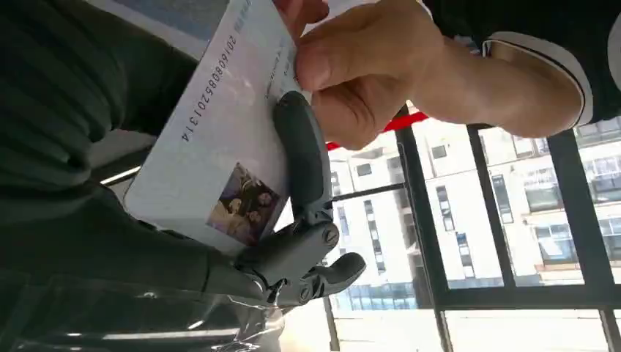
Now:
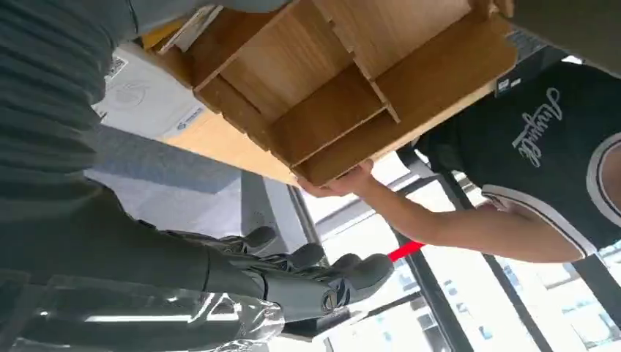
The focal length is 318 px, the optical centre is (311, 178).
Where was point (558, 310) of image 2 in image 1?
[526, 220]
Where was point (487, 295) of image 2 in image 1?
[466, 196]
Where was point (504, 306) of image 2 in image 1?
[478, 209]
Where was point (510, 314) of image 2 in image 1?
[480, 216]
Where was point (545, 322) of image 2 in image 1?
[510, 228]
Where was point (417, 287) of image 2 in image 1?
[402, 176]
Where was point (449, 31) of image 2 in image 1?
out of view
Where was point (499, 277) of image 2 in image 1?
[483, 182]
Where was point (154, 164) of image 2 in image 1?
out of view
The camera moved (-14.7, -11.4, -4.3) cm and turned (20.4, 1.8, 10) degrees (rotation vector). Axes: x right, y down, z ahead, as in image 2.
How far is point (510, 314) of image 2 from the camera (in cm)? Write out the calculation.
Same point in image 1: (480, 216)
Lens distortion: small
Corrected for the turn = (480, 216) rotated by (-20.4, -1.8, -10) degrees = (497, 306)
Disparity in x = 497 - 510 = -13 px
Pixels from centre = 497 - 311 = 186 px
Depth = (focal length * move right - pixels from centre * move ahead) / disparity = (318 * (-14.7) - 186 * (-4.3)) / (-13) = (-4674.6 - (-799.8)) / (-13) = -3874.8 / (-13) = 298.1 cm
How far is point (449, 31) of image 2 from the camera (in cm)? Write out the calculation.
Same point in image 1: out of view, so can't triangulate
Estimated depth ~ 26.3 cm
